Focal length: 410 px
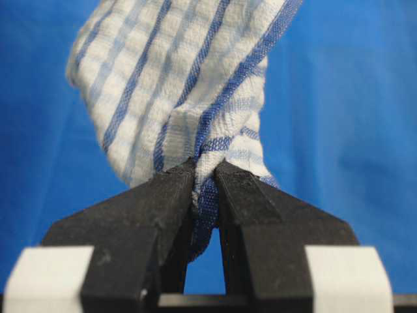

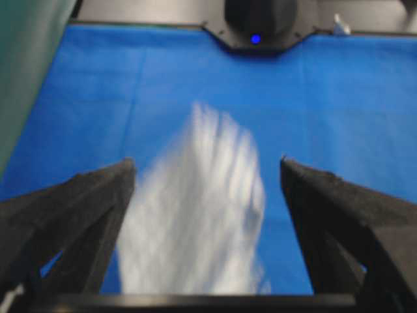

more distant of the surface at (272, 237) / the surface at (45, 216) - the surface at (272, 237)
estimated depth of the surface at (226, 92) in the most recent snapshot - 676 millimeters
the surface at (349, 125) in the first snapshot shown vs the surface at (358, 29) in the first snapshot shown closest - the surface at (349, 125) in the first snapshot shown
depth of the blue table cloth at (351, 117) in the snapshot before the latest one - 541 millimeters
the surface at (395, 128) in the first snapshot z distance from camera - 535 millimeters
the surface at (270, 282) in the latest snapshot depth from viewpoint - 480 millimeters
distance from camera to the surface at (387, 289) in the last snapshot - 85 millimeters
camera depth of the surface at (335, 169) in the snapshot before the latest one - 498 millimeters
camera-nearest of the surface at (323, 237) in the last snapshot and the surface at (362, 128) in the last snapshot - the surface at (323, 237) in the last snapshot
